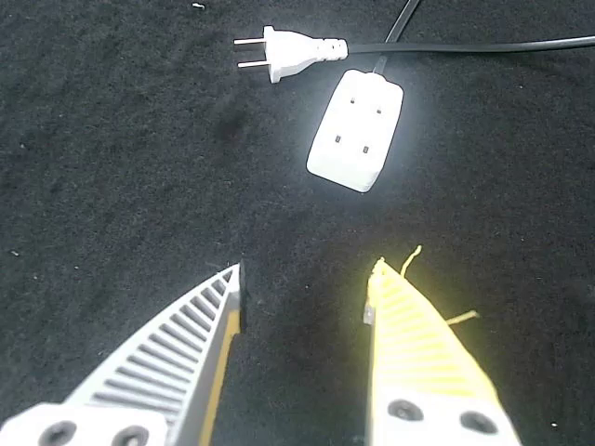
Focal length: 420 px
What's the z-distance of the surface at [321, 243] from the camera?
17.8 centimetres
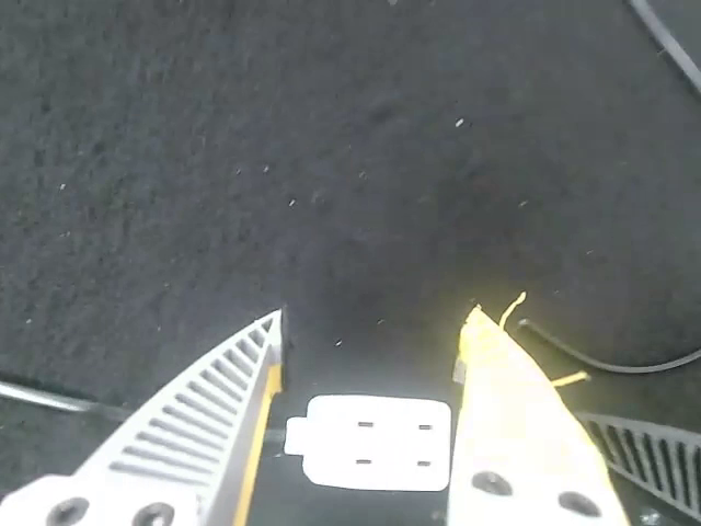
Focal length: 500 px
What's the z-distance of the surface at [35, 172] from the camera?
18.7 centimetres
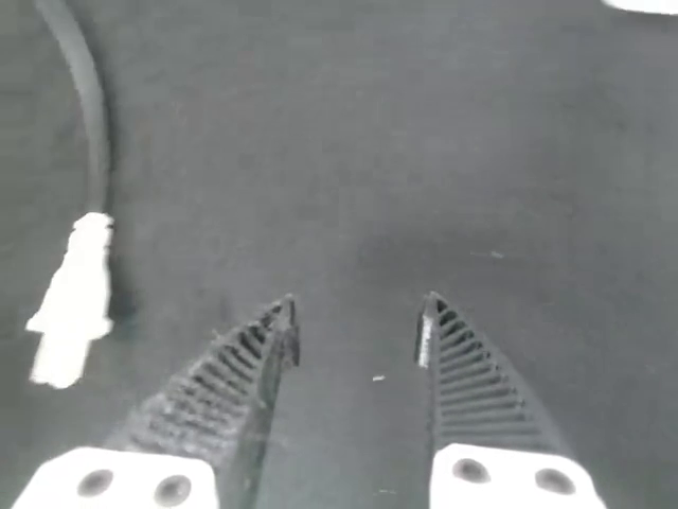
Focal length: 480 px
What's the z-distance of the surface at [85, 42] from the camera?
15.8 centimetres
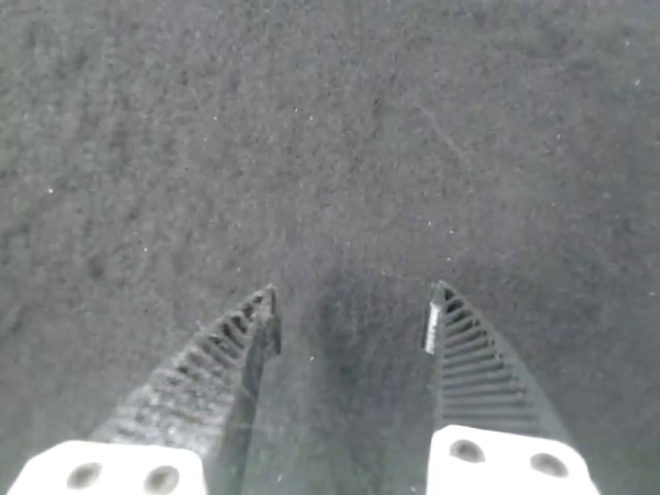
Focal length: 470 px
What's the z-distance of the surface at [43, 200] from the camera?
15.4 centimetres
